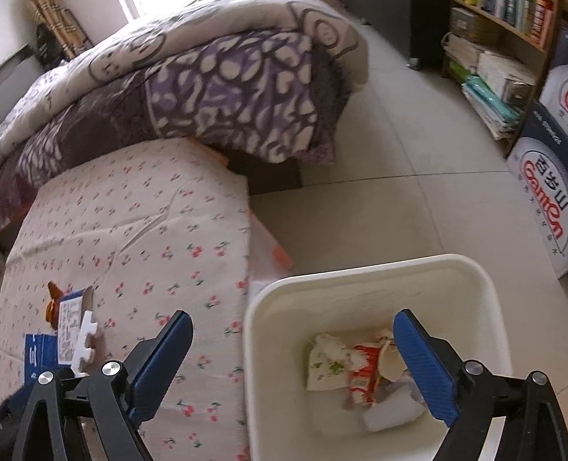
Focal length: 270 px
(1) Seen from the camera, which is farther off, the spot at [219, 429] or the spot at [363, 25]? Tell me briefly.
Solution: The spot at [363, 25].
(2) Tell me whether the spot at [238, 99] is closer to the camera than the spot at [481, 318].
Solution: No
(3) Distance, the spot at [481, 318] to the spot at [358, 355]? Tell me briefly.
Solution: About 8.3 inches.
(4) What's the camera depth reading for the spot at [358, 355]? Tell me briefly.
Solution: About 13.9 inches from the camera.
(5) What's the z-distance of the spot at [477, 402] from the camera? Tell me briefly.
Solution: Somewhere near 1.9 inches.
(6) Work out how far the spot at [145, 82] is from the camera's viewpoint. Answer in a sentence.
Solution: It's roughly 14.0 inches from the lens.
